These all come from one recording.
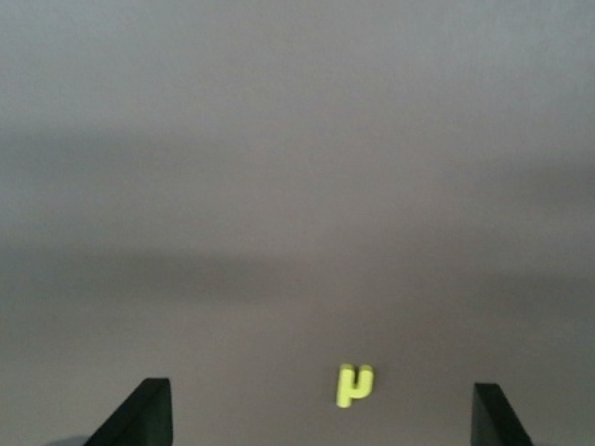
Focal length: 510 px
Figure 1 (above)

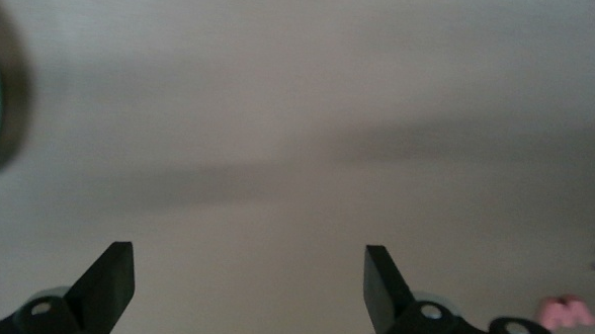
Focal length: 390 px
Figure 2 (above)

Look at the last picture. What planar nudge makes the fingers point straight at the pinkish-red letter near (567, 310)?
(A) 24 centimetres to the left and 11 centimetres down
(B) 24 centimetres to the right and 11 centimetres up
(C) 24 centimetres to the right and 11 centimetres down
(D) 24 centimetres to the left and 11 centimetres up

(C) 24 centimetres to the right and 11 centimetres down

